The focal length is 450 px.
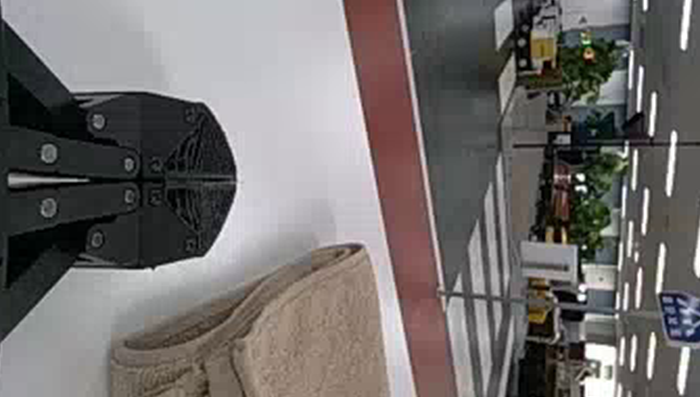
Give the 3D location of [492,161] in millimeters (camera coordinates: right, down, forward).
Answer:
(1936, -499, 6004)

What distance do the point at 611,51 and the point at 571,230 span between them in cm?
406.5

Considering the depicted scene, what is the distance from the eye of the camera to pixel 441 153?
12.117 ft

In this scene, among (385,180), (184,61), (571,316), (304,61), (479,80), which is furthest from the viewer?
(571,316)

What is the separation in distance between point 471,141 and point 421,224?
1871mm

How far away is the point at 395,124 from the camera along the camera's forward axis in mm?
2730

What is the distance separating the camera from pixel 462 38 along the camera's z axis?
4332mm

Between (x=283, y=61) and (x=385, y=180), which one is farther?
(x=385, y=180)

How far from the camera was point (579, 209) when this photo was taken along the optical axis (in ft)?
35.374

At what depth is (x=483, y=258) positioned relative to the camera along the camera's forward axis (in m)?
5.289

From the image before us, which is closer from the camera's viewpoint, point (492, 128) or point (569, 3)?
point (492, 128)

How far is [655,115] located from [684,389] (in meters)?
5.639

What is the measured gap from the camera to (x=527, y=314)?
8.466m

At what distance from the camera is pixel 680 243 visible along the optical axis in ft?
23.094

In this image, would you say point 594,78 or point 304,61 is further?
point 594,78

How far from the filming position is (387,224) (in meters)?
2.637

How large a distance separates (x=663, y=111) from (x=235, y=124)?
1034.1 centimetres

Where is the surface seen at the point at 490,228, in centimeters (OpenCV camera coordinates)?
(178.5, 38.3, 565.0)

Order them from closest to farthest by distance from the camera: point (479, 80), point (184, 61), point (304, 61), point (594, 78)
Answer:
1. point (184, 61)
2. point (304, 61)
3. point (479, 80)
4. point (594, 78)

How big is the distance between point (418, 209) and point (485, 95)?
300.6cm

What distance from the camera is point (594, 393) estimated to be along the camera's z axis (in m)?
10.589

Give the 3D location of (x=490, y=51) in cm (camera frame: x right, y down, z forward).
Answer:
(183.6, -193.2, 571.5)

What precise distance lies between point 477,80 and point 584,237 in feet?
22.436
